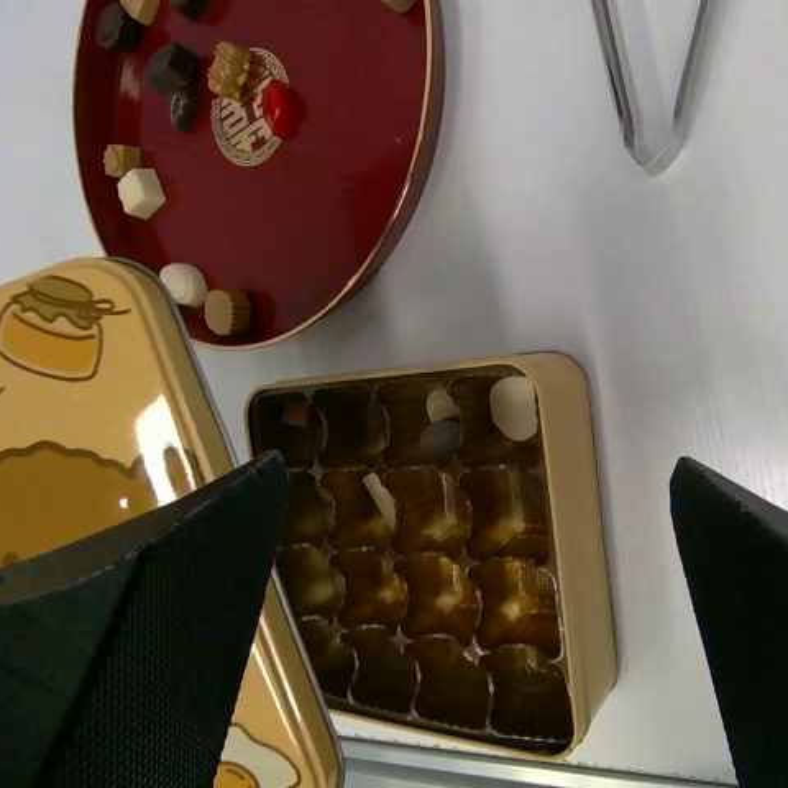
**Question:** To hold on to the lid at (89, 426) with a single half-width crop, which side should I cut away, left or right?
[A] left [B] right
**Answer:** B

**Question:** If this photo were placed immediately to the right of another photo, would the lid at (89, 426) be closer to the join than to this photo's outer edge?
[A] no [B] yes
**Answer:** B

